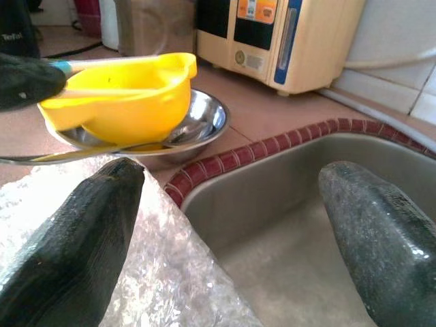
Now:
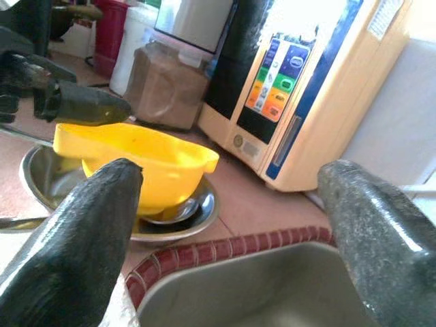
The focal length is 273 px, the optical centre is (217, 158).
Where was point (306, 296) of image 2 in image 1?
hidden
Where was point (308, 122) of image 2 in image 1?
[304, 10]
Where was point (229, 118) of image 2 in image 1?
[225, 37]
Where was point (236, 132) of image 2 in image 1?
[236, 49]
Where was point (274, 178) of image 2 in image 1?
[283, 83]
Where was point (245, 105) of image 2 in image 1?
[237, 16]
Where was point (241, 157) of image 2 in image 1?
[246, 72]
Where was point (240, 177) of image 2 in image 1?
[251, 92]
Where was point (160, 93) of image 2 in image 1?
[151, 32]
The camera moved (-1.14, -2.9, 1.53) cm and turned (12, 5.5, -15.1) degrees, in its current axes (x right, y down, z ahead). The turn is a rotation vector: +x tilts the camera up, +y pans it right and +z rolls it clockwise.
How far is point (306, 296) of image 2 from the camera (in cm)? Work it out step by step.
Same point in image 1: hidden, so can't triangulate
Estimated depth ≈ 35.7 cm
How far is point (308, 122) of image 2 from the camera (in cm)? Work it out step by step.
Same point in image 1: (304, 10)
Lens distortion: small
Corrected for the turn = (304, 10) rotated by (-12, -5.5, 15.1) degrees = (295, 101)
Parallax in y = 101 - 122 = -21 px
Pixels from centre = 101 - 158 = -57 px
Depth = (focal length * move down - pixels from centre * move ahead) / parallax = (273 * (-2.9) - (-57) * 1.53) / (-21) = (-791.7 - (-87.21)) / (-21) = -704.49 / (-21) = 33.5 cm
